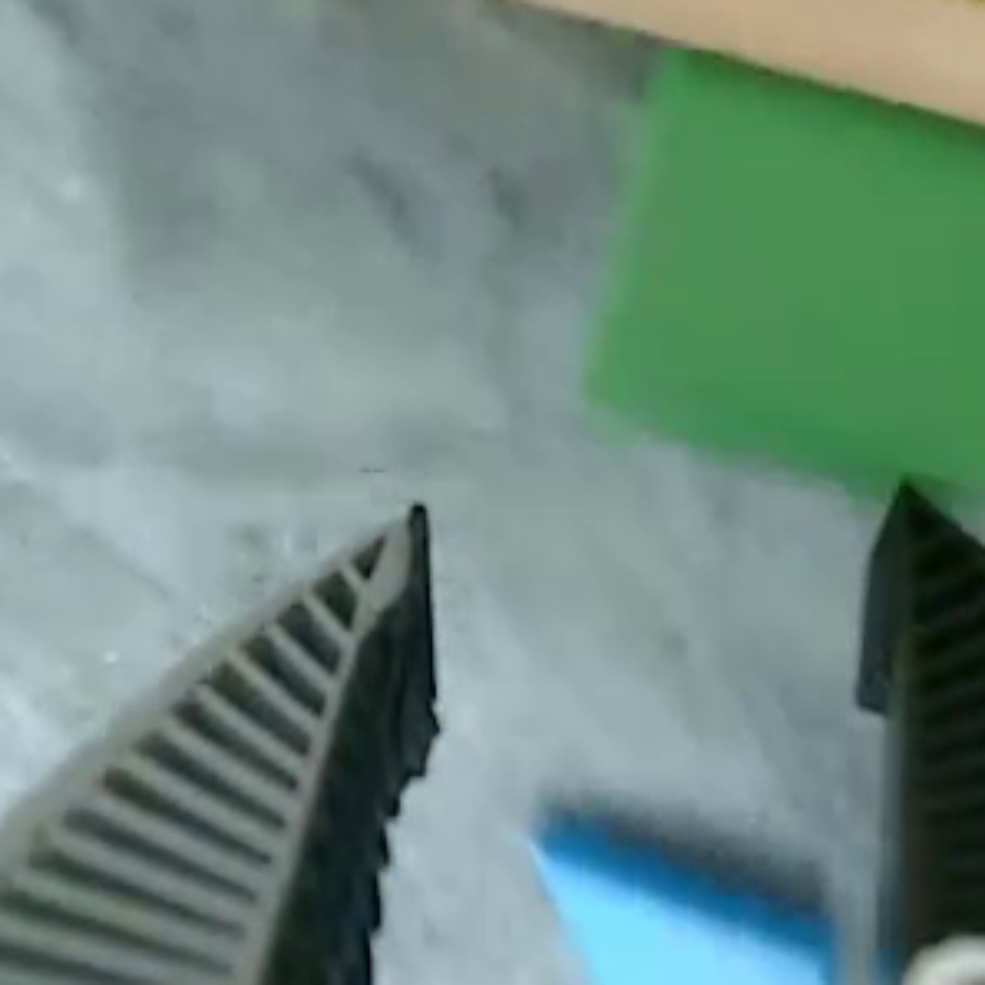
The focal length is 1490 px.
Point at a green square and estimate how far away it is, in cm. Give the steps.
Position in the image: (818, 272)
Edges: (776, 461), (873, 104)
Span in the image = sqrt((873 - 776)^2 + (461 - 104)^2) = 370 px
Physical span ≈ 3.2 cm
Depth = focal length * physical span / span in the image = 1490 * 3.2 / 370 = 12.9 cm
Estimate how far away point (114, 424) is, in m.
0.149
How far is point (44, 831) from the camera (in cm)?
9.0
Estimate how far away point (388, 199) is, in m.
0.138
